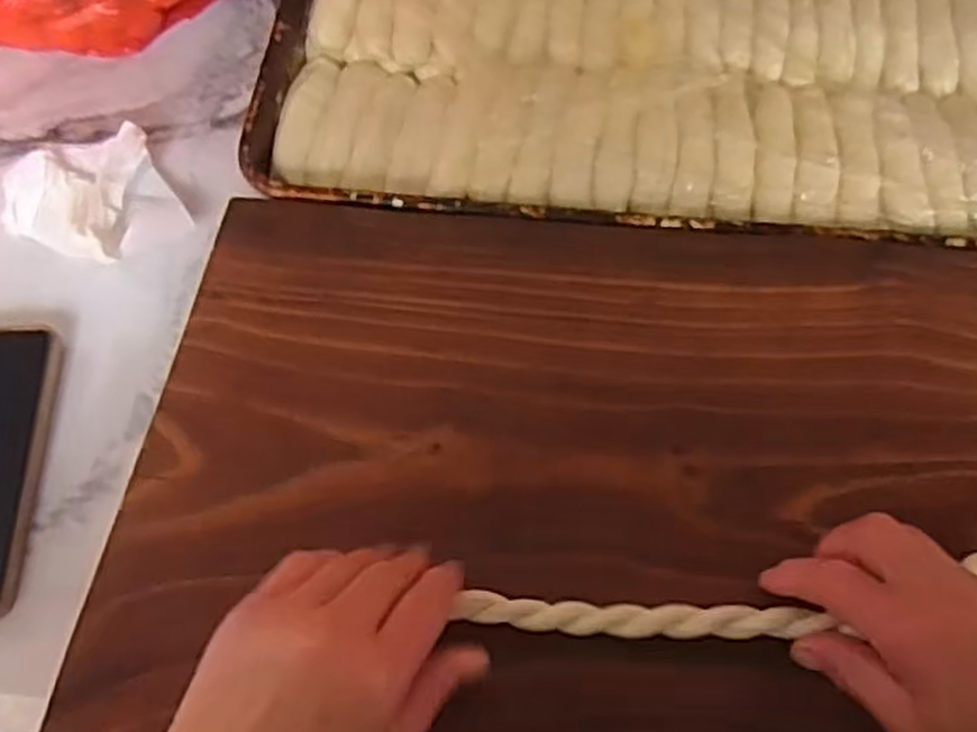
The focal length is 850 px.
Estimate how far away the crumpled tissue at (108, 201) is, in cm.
54.0
